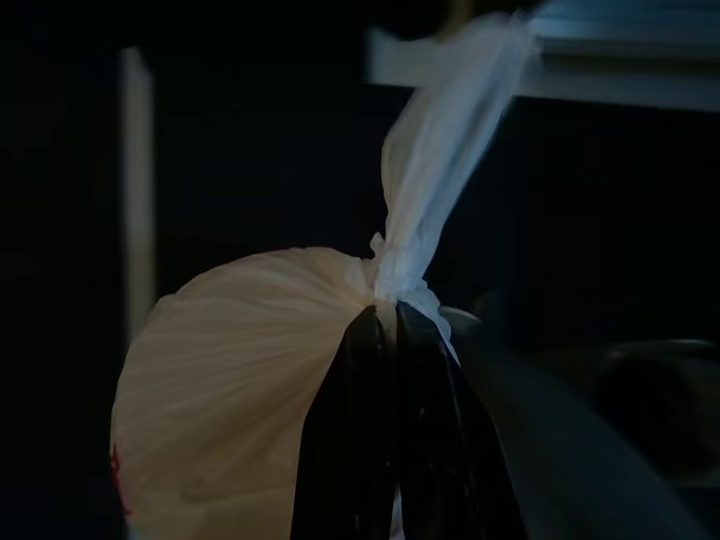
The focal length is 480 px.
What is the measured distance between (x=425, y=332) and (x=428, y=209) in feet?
0.125

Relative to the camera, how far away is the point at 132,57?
618 millimetres

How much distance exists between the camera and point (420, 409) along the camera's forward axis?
7.4 centimetres

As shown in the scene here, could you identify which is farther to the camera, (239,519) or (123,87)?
(123,87)

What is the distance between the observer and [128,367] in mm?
139

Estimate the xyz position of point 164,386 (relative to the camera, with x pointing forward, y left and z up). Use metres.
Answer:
(0.131, 0.053, -0.032)

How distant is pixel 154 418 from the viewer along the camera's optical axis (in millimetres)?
128

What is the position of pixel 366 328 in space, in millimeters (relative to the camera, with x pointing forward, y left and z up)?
(95, -1, -11)

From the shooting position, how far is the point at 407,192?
11.7 centimetres

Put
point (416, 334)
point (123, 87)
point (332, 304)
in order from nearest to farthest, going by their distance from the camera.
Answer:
point (416, 334)
point (332, 304)
point (123, 87)

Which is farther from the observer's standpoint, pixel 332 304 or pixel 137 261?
pixel 137 261

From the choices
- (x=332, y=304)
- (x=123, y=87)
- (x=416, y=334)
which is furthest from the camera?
(x=123, y=87)

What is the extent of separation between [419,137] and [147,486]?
0.368 feet

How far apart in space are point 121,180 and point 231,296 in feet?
1.896

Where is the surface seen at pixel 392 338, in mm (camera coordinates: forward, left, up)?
(96, -6, -13)

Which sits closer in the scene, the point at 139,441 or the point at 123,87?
the point at 139,441

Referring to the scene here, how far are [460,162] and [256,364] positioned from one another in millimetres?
72

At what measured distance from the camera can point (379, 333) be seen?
0.314ft

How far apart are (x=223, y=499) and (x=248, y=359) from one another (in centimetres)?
3.3

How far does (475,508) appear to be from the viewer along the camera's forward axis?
0.062m

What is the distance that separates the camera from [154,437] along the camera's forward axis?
127mm

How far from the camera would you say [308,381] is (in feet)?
0.387

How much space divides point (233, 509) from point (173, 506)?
19 mm
